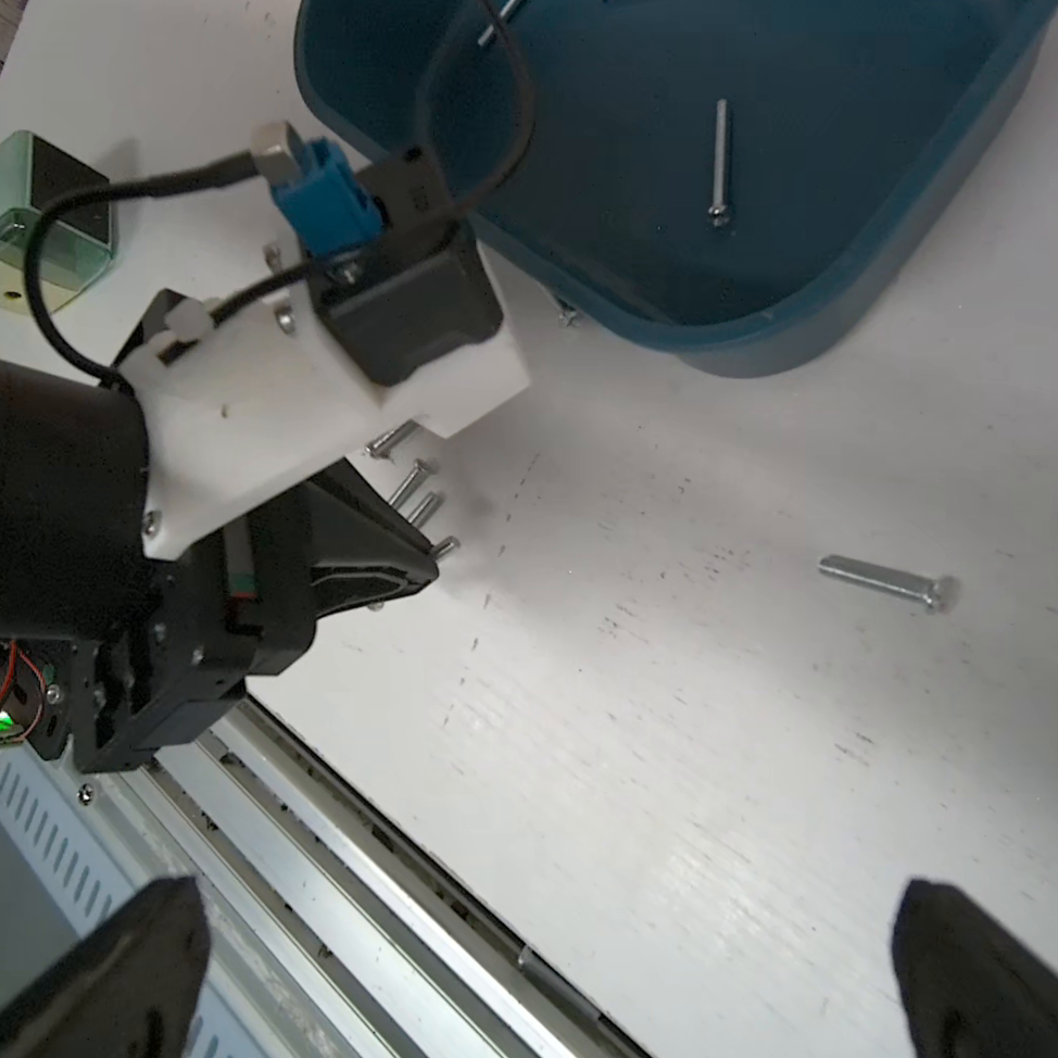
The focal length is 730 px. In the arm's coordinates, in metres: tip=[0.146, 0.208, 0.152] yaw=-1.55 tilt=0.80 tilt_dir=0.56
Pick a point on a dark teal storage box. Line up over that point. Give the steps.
Dark teal storage box: pixel (865, 0)
Spot straight below the gripper: (761, 773)
Offset right in the picture ≈ 0.047 m
Offset up in the picture ≈ 0.234 m
Picture right, in the arm's axes = (cos(yaw), sin(yaw)) = (cos(-1.55), sin(-1.55)) = (0.021, -1.000)
Picture up, in the arm's axes = (-sin(yaw), cos(yaw)) = (1.000, 0.021)
Move = offset right × picture right + offset up × picture up = 0.047 × (0.021, -1.000) + 0.234 × (1.000, 0.021) = (0.235, -0.042) m
New position = tip + move = (0.146, 0.208) + (0.235, -0.042) = (0.381, 0.166) m
Length of the move = √(0.235² + (-0.042)²) = 0.239 m
Lined up before moving (within 0.02 m)? 0.239 ≥ 0.02, so no
